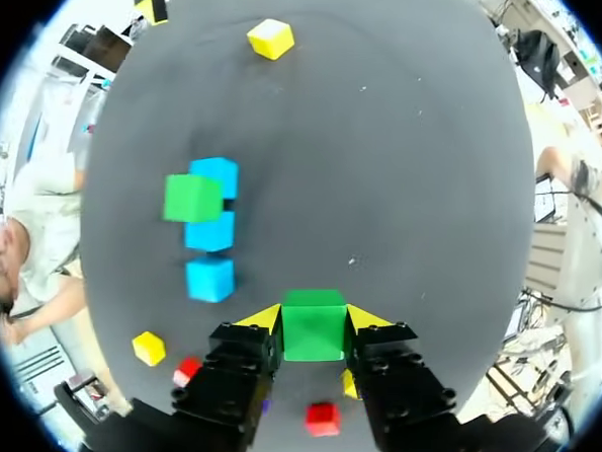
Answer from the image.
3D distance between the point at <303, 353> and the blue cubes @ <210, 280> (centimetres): 9.5
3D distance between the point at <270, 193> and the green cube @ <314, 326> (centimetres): 11.3
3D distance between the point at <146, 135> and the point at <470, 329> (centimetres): 42.8
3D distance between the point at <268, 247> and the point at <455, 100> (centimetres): 23.1
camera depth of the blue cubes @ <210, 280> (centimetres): 15.2
